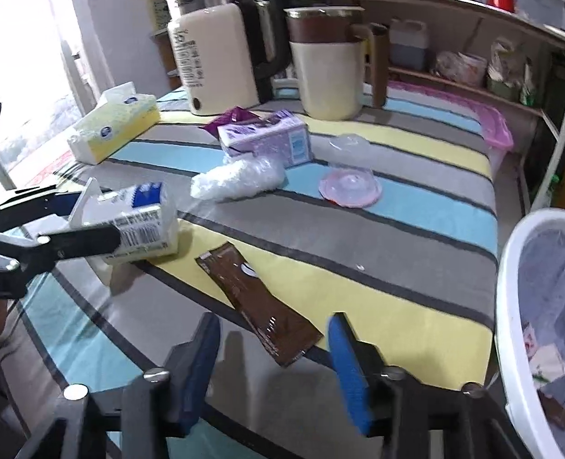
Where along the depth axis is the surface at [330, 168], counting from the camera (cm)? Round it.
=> 24 centimeters
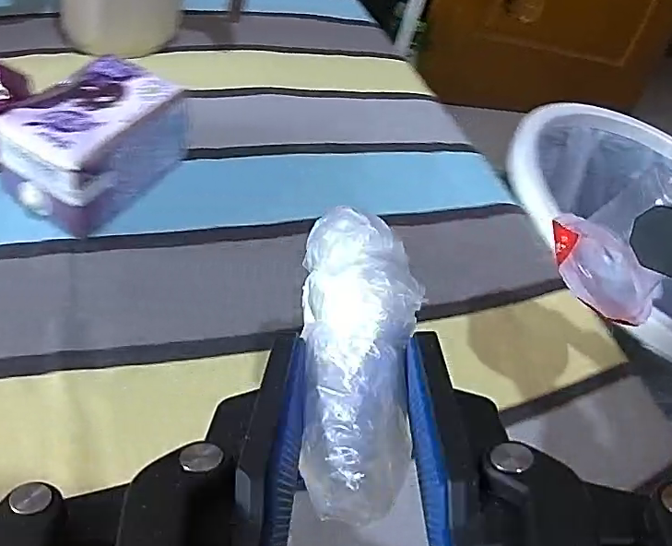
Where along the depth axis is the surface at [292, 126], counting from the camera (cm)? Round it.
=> 29 centimeters
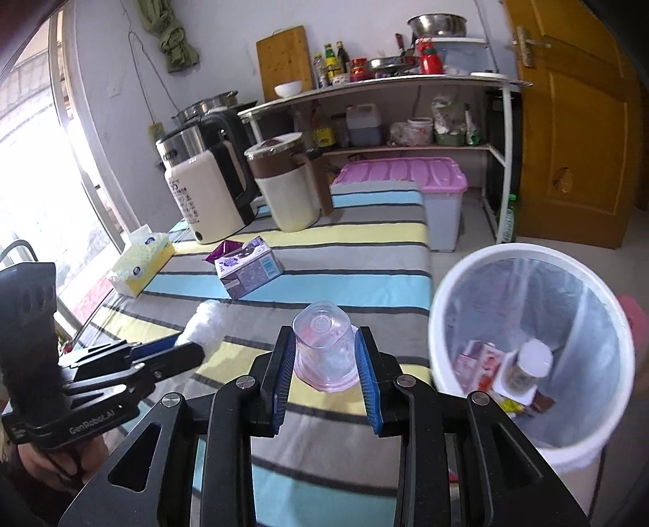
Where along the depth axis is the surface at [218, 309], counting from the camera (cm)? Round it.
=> 18 centimeters
